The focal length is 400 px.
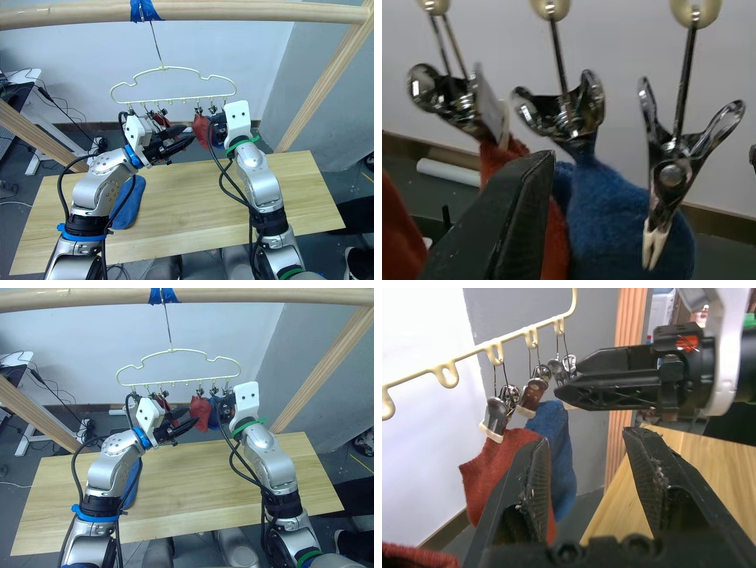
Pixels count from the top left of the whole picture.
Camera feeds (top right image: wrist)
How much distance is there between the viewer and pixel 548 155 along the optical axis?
10.6 centimetres

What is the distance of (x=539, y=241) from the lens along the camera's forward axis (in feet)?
0.292

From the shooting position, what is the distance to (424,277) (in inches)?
2.65

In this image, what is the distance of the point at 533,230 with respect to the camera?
0.279ft
